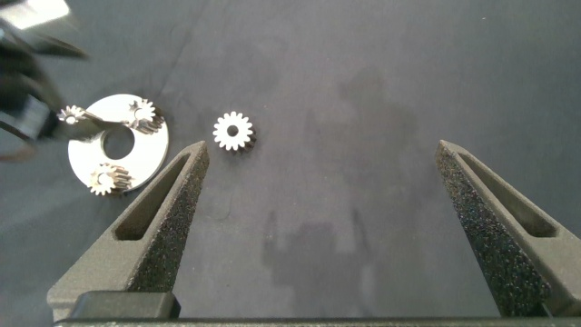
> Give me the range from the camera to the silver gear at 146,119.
15.3 in
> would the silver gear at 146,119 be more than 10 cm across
no
